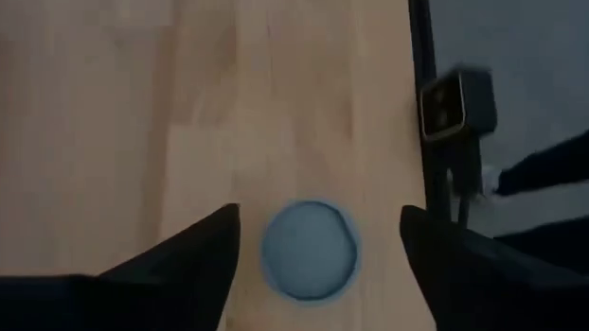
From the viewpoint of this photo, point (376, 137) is 24.3 cm away.
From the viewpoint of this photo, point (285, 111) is 23.7 cm away.
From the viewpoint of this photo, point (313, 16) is 25.7 cm away.
